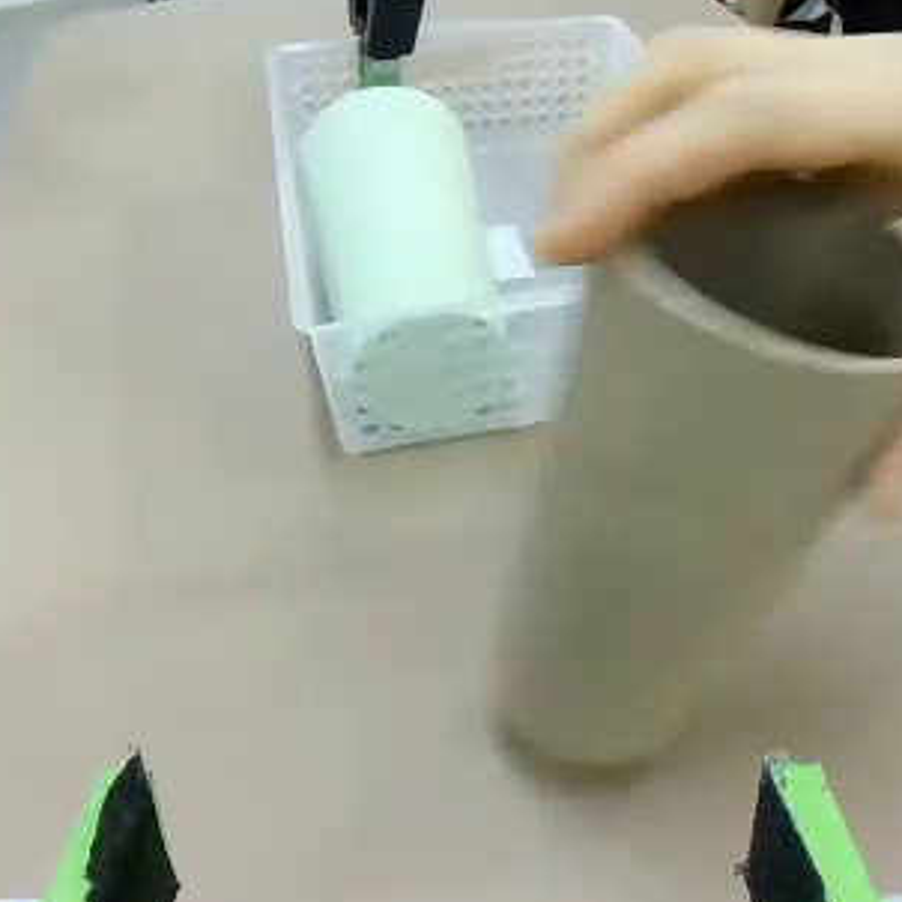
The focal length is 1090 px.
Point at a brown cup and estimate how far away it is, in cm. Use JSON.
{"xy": [724, 494], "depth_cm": 21.9}
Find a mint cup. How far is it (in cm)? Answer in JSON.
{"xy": [395, 228], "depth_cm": 43.2}
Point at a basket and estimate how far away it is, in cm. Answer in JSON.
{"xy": [515, 76], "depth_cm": 61.0}
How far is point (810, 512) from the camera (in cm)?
22.5
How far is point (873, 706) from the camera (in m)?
0.339
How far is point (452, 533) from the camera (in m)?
0.411
